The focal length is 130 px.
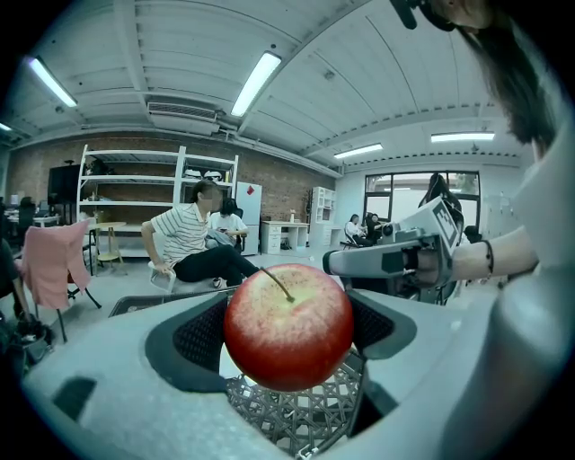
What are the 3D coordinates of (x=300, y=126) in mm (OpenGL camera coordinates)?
(290, 2266, -2613)

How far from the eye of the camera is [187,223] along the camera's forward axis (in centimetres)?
90.1

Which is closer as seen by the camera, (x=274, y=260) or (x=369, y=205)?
(x=274, y=260)

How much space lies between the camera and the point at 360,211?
462.0 centimetres

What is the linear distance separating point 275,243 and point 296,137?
2.744 meters

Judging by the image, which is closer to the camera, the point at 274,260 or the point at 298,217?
the point at 274,260

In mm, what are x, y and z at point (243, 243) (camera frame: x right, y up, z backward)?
(-664, -244, -1962)

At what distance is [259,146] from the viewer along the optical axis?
116.77 inches

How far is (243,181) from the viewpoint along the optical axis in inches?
125.80

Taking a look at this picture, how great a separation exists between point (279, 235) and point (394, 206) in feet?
12.900

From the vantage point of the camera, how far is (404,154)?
9.771ft

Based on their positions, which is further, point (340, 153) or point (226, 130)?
point (340, 153)

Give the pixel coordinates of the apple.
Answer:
(287,325)

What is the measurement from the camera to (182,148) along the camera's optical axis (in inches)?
70.33

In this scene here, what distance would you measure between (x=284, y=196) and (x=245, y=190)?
1.534 metres

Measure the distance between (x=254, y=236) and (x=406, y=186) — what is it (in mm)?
4894

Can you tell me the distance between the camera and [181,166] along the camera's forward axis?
1824 millimetres

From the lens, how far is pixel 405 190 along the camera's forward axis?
11.606 ft
